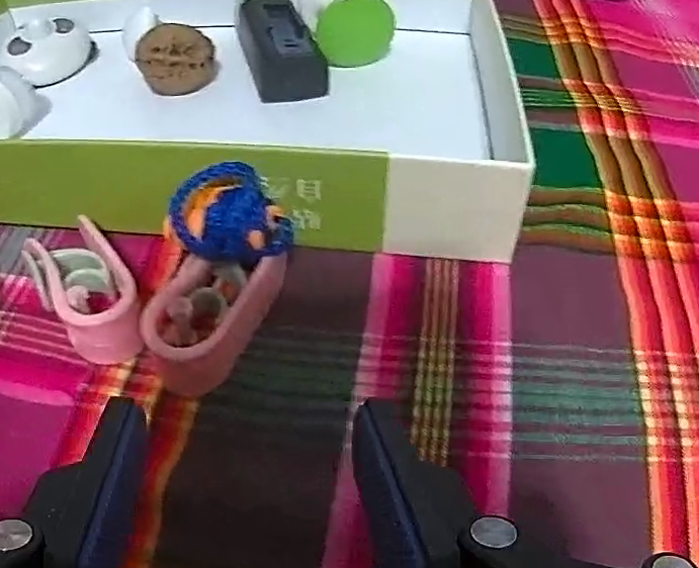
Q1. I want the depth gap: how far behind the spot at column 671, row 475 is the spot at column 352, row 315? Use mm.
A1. 32 mm

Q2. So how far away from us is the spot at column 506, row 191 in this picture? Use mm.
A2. 159 mm

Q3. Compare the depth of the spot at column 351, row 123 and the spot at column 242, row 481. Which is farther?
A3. the spot at column 351, row 123

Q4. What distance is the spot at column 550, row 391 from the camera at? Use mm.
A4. 151 mm

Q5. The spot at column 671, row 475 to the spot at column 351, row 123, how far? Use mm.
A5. 158 mm

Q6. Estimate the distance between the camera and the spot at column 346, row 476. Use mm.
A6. 136 mm

